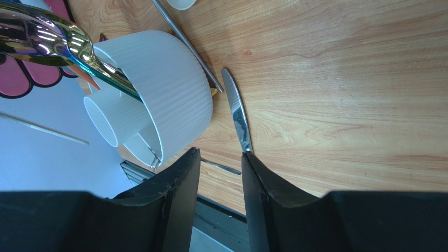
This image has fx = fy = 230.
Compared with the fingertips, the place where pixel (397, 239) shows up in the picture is lower.
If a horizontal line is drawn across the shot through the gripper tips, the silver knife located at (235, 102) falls above it.
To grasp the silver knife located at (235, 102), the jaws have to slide right.
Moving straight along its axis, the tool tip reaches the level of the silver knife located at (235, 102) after 10.2 centimeters.
